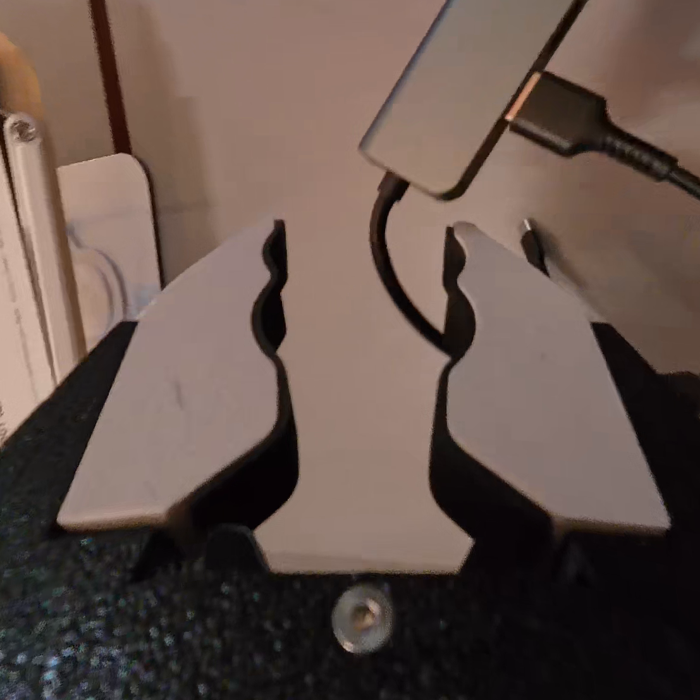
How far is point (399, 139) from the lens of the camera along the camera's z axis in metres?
0.113

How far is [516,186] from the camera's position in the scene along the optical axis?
0.778ft

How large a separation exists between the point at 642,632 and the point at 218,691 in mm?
39

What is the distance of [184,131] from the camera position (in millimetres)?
341

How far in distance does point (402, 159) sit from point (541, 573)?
0.086 m

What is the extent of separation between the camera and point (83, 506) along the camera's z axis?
0.068 meters

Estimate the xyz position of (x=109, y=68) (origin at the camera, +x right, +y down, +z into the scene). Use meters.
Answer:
(-0.184, -0.218, 0.365)

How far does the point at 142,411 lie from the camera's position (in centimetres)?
7.8

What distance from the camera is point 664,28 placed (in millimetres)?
188

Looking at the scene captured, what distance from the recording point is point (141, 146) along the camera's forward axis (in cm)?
36.7

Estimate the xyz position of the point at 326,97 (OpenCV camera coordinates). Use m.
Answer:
(-0.014, -0.150, 0.278)

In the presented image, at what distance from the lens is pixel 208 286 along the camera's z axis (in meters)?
0.100

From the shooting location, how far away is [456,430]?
7.4 centimetres

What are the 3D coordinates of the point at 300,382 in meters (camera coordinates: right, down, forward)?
(-0.032, 0.016, 0.342)

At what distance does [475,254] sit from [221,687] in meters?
0.085
